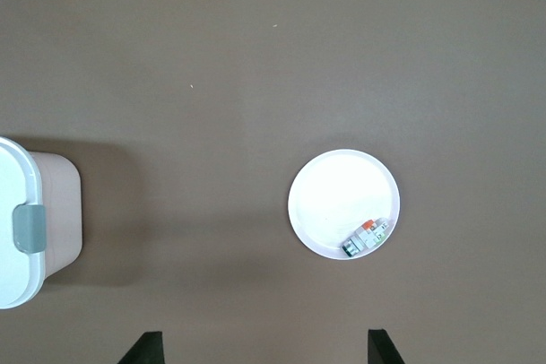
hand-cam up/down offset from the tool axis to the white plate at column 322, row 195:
up: 3 centimetres
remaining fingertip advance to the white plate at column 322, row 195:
43 centimetres
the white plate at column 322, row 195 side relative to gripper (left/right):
right
